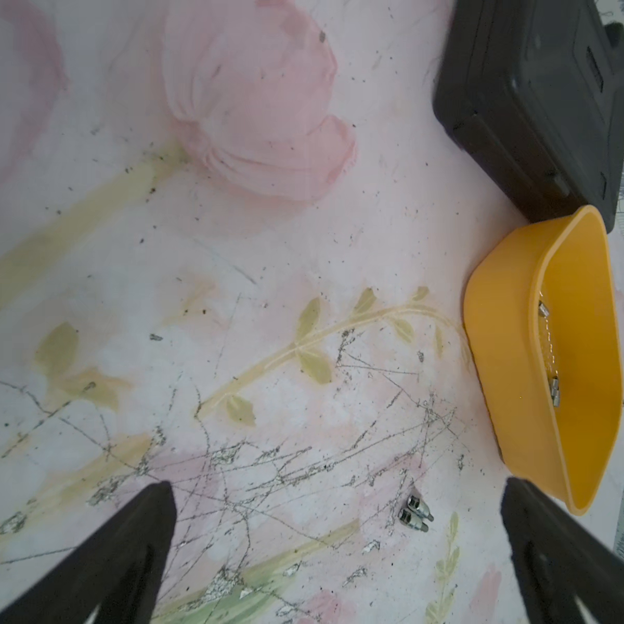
[request] Would you be wrong to say the storage box seen at x=496, y=351 is in neither the centre nor the right of the picture?
[a] no [b] yes
[reply] b
[request] In the picture, is moving to the storage box seen at x=496, y=351 from the centre a move towards or away from the left edge?
[a] towards [b] away from
[reply] b
